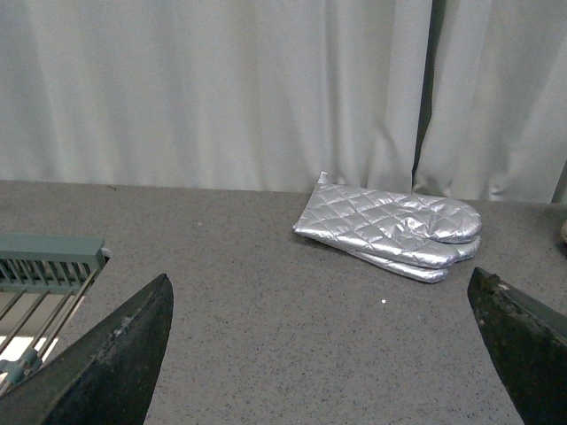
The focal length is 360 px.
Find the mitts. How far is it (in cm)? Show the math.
Location: (395, 227)
Edges: (304, 210), (477, 249)
Span in the image = √((477 − 304)² + (249 − 210)²) = 177 px
Physical span ≈ 25.5 cm
Depth = focal length × physical span ÷ span in the image = 360 × 25.5 ÷ 177 = 51.9 cm
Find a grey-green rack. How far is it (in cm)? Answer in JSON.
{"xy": [44, 266], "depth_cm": 48.9}
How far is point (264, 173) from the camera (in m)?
0.64
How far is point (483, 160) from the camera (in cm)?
62.3
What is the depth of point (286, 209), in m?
0.61
